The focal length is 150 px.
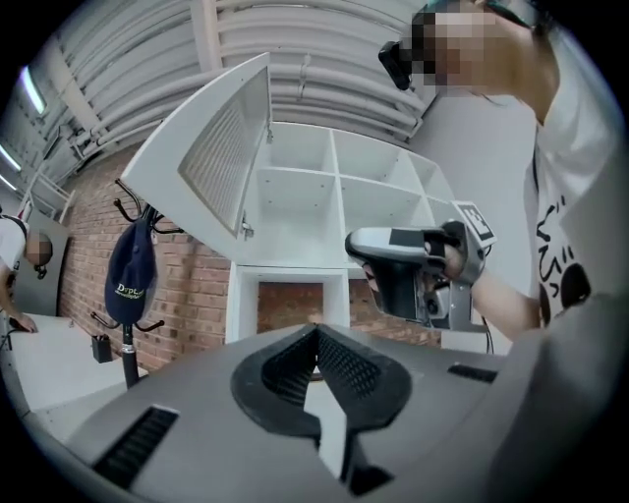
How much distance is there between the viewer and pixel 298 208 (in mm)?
660

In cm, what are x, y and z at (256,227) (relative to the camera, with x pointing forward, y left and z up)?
(50.7, 20.8, 8.2)

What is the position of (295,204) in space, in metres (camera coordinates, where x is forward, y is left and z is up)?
(0.635, 0.084, 0.201)

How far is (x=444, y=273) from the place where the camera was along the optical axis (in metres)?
0.128

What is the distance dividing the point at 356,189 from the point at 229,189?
0.455 metres

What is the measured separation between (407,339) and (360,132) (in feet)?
5.516

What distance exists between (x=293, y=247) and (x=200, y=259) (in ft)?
1.537

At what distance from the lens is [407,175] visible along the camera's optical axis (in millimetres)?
635

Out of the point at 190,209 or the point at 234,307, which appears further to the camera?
the point at 234,307

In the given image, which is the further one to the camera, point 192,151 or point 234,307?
point 234,307

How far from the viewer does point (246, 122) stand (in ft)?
0.922

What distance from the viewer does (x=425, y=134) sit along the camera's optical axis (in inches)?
40.52

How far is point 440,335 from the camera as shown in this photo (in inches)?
26.81

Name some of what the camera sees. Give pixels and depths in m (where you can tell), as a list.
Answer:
- door (221,147): 0.205 m
- blue cap (131,279)

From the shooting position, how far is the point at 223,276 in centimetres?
61.3

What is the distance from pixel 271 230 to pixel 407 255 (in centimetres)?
57.6

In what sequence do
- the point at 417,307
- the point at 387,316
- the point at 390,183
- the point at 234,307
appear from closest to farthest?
the point at 417,307
the point at 234,307
the point at 387,316
the point at 390,183

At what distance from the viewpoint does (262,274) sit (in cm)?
37.4
